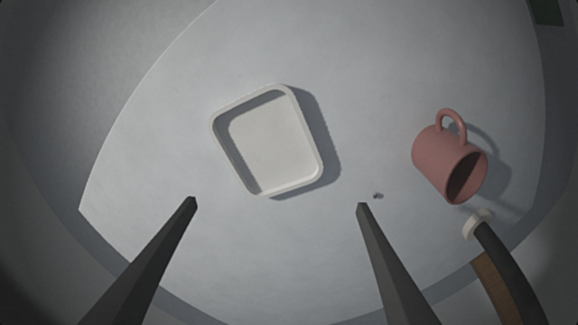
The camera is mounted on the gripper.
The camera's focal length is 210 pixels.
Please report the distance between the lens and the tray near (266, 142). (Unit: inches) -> Roughly 10.1 in from the viewpoint.
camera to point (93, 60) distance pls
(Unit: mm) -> Roughly 921 mm.
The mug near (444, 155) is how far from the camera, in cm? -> About 18.8 cm from the camera.
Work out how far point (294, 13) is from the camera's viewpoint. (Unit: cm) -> It's 18.8 cm away.
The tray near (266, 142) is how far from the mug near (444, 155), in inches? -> Roughly 8.6 in in a straight line.
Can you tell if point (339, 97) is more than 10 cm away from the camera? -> Yes.
